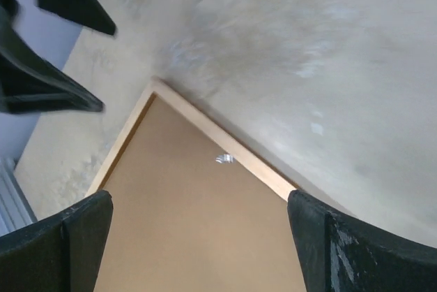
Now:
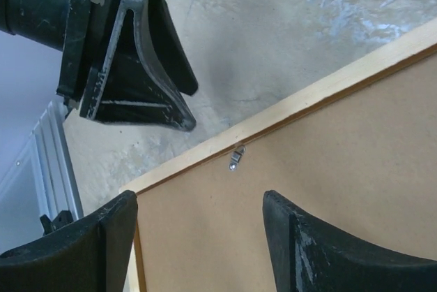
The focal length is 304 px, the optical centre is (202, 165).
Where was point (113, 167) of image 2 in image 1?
[61, 190]
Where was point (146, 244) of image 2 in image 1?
hidden
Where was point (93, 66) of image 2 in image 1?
moved
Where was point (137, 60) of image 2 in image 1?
moved
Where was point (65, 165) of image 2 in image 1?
[22, 203]
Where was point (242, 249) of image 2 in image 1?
[153, 205]
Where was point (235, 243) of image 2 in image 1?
[148, 203]
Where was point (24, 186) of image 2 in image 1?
out of view
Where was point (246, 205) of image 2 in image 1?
[149, 178]
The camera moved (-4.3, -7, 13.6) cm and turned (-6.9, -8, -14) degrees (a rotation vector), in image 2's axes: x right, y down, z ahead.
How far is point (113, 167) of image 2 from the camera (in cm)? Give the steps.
Match in image 1: (61, 190)
Lens distortion: small
Corrected for the turn = (61, 190) rotated by (6.9, 8, 14) degrees = (112, 125)
Shift in y = 125 - 167 = -42 px
Pixels from centre = 125 - 165 = -40 px
Depth = (focal length * move down - pixels from centre * move ahead) / shift = (304 * (-7) - (-40) * 13.6) / (-42) = (-2128 - (-544)) / (-42) = -1584 / (-42) = 37.7 cm
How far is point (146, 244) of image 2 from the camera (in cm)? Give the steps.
Match in image 1: hidden, so can't triangulate
Depth by eye ≈ 30.4 cm
